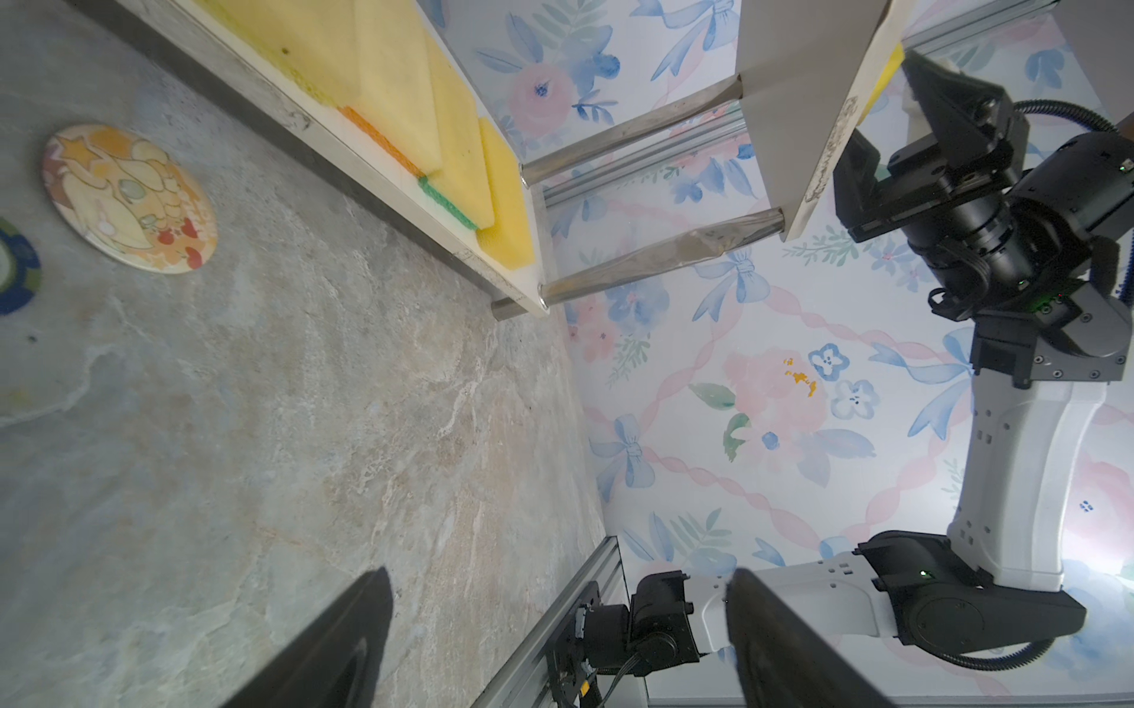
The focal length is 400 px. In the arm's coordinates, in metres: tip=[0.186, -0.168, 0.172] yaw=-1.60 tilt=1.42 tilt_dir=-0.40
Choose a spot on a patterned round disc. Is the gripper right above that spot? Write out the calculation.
Patterned round disc: pixel (136, 205)
Spot straight below the gripper: (126, 643)
Error right in the image ≈ -0.084 m (as if seen from straight overhead; perspective puts the point's pixel right of the landing spot)
Error up in the image ≈ 0.137 m
Image right, in the arm's axes = (cos(yaw), sin(yaw)) = (cos(-1.60), sin(-1.60)) = (-0.029, -1.000)
Image up, in the arm's axes = (-sin(yaw), cos(yaw)) = (1.000, -0.029)
Move = error right * image right + error up * image up = -0.084 * (-0.029, -1.000) + 0.137 * (1.000, -0.029) = (0.139, 0.080) m
Target = tip + move = (0.186, -0.168) + (0.139, 0.080) = (0.325, -0.088) m
Length of the move = sqrt(0.139^2 + 0.080^2) = 0.160 m
Lined up (within 0.02 m)? 0.160 >= 0.02, so no
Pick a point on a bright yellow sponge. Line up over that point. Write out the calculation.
Bright yellow sponge: pixel (396, 99)
Spot straight below the gripper: (126, 643)
Error right in the image ≈ -0.056 m (as if seen from straight overhead; perspective puts the point's pixel right of the landing spot)
Error up in the image ≈ 0.234 m
Image right, in the arm's axes = (cos(yaw), sin(yaw)) = (cos(-1.60), sin(-1.60)) = (-0.029, -1.000)
Image up, in the arm's axes = (-sin(yaw), cos(yaw)) = (1.000, -0.029)
Move = error right * image right + error up * image up = -0.056 * (-0.029, -1.000) + 0.234 * (1.000, -0.029) = (0.236, 0.049) m
Target = tip + move = (0.186, -0.168) + (0.236, 0.049) = (0.422, -0.119) m
Length of the move = sqrt(0.236^2 + 0.049^2) = 0.241 m
Already lined up (within 0.02 m)? 0.241 >= 0.02, so no
